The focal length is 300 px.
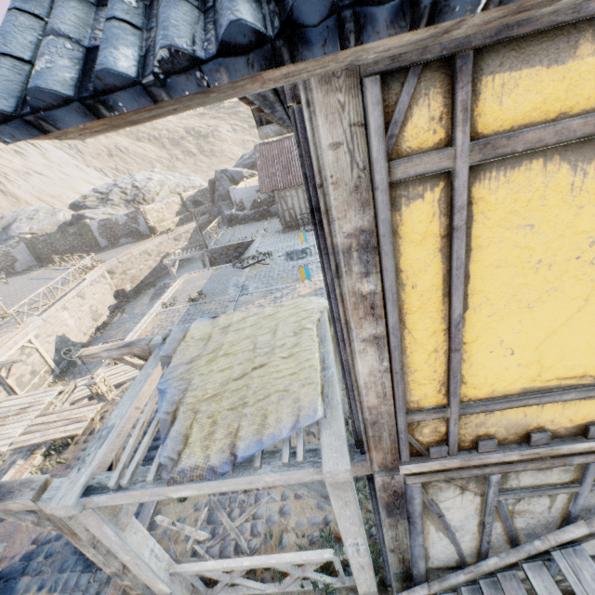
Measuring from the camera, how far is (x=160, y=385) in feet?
13.5

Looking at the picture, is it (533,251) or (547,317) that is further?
(547,317)

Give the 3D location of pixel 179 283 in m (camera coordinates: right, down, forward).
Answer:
(-6.74, -0.83, 17.05)

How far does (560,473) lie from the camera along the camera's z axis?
8.40ft

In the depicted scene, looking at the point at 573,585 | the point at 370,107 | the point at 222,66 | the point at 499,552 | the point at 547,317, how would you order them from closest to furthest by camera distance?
the point at 222,66 < the point at 370,107 < the point at 547,317 < the point at 573,585 < the point at 499,552

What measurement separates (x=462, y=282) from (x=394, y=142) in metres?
0.87

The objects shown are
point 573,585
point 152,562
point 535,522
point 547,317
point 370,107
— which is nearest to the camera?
point 370,107

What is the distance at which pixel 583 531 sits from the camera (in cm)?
271

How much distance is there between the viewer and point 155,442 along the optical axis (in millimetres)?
7289

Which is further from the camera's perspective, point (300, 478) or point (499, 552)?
point (499, 552)

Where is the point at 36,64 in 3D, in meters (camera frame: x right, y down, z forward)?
(-0.72, -0.64, 0.82)

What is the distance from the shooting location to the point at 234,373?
13.1ft

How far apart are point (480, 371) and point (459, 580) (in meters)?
2.80

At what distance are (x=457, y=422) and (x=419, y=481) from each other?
0.70m

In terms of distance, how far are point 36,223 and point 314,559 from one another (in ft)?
142

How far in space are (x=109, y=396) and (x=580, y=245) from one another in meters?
7.34

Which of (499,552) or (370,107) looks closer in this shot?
(370,107)

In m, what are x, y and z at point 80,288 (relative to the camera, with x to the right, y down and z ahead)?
(-15.76, -0.64, 21.59)

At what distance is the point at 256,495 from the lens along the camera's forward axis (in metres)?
5.64

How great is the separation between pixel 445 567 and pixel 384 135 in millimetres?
4496

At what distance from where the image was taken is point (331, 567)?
4387 millimetres

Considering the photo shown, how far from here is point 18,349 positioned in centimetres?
1561

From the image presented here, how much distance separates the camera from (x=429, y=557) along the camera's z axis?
3281 mm
